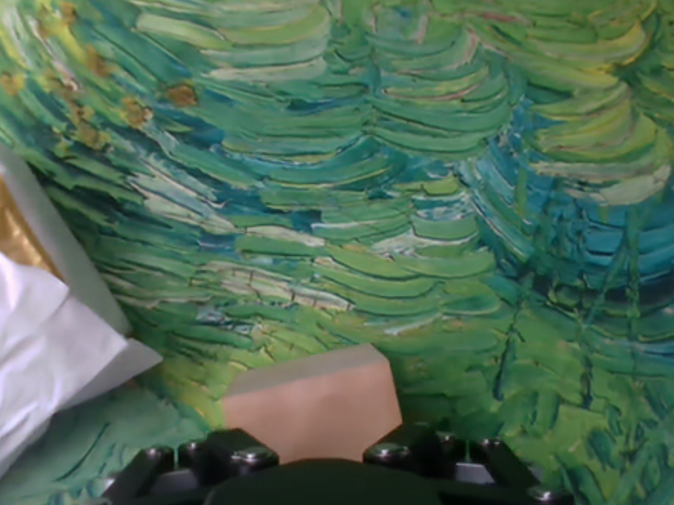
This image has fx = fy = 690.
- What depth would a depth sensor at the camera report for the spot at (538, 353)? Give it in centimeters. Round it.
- about 30 cm
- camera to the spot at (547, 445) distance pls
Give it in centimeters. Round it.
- about 30 cm
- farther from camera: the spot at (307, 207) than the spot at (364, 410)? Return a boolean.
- true
